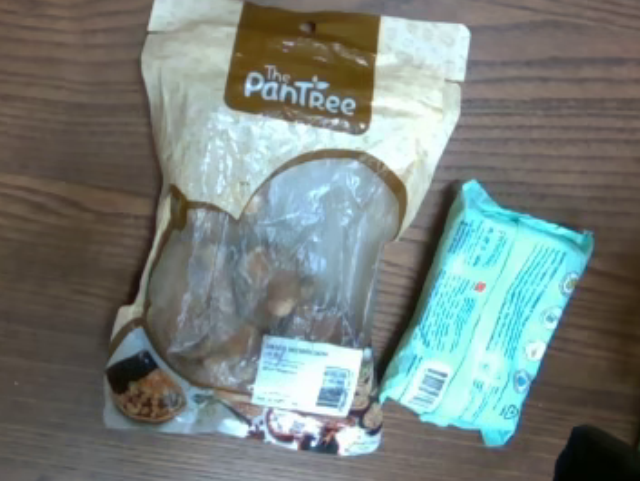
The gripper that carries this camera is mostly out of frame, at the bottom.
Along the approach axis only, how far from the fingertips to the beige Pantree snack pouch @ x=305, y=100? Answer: 21.2 cm
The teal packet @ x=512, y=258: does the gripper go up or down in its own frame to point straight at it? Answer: down
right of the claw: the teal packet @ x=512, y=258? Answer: yes
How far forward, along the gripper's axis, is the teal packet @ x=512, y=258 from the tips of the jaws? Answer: 19.0 cm
